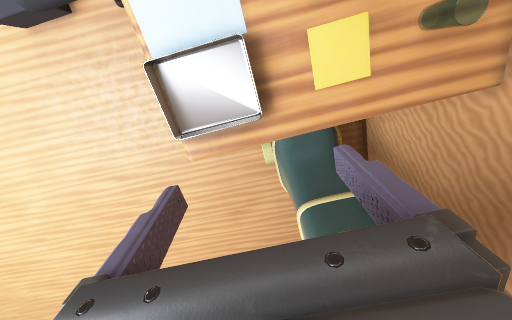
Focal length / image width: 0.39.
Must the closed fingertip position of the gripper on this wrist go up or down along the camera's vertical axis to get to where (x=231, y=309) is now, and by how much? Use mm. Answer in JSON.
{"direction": "down", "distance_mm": 22}

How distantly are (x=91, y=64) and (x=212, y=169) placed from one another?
0.899 meters

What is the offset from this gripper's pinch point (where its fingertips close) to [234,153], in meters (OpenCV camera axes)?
(-0.142, -0.056, 1.254)

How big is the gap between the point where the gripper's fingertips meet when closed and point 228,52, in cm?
41.3

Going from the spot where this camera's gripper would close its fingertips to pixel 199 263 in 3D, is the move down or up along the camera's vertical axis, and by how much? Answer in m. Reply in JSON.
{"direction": "down", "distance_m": 0.018}

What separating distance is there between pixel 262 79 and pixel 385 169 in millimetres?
443

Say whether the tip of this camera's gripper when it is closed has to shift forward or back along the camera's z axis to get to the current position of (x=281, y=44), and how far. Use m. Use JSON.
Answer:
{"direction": "forward", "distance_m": 0.319}

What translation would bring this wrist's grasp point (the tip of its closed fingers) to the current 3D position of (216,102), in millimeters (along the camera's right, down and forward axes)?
(-96, -153, 365)

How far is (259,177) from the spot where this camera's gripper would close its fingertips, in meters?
1.333

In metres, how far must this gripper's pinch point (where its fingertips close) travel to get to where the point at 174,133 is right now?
0.418

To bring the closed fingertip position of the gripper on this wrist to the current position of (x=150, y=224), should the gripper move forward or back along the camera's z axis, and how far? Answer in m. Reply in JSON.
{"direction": "back", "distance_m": 0.037}

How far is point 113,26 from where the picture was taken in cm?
111.0

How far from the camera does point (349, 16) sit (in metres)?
0.450

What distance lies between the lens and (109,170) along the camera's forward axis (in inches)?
57.06

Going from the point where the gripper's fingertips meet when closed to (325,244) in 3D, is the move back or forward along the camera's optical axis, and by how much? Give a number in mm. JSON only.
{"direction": "back", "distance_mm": 93}

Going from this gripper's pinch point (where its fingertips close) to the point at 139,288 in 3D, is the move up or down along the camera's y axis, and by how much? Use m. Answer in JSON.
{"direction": "down", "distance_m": 0.024}

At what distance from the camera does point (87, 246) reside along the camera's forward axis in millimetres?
1726

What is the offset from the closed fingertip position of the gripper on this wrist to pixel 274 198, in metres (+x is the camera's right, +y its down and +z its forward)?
(0.135, 0.268, 1.400)

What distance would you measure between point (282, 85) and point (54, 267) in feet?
8.109

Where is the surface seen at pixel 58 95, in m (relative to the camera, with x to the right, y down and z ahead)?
(-1.157, -0.378, 1.248)
